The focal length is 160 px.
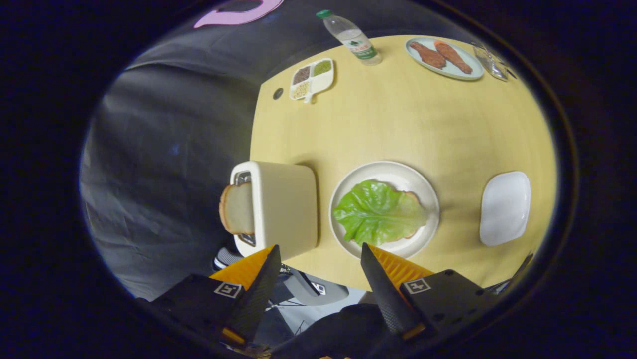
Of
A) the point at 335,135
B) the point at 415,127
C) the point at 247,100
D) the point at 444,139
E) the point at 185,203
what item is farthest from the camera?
the point at 247,100

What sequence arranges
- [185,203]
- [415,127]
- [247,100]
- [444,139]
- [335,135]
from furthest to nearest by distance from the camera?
1. [247,100]
2. [185,203]
3. [335,135]
4. [415,127]
5. [444,139]

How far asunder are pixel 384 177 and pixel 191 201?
79.5 cm

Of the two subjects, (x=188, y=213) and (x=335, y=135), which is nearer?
(x=335, y=135)

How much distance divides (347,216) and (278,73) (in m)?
0.73

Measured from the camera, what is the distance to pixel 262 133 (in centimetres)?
52.9

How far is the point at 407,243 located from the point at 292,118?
0.47 m

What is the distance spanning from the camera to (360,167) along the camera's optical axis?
0.29 meters

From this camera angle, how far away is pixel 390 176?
0.917ft

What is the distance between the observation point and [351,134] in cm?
33.6

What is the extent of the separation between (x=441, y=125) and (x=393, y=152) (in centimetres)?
12.0

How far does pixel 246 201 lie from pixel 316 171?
19.3 centimetres

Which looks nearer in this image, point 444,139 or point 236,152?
point 444,139

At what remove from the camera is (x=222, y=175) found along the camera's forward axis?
0.69 m

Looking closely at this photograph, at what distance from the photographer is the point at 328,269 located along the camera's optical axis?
0.37 m

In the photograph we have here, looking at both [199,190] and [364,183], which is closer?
[364,183]

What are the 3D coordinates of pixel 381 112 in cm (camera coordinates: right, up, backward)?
(12.3, 17.5, -29.4)

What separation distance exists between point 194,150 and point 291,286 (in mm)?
960

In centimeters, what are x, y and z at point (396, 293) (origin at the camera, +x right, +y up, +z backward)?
(4.2, -7.0, -6.6)

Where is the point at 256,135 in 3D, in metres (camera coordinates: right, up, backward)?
(-0.248, 0.216, -0.552)

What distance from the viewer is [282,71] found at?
0.50m

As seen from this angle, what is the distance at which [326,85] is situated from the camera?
351mm

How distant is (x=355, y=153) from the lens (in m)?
0.33
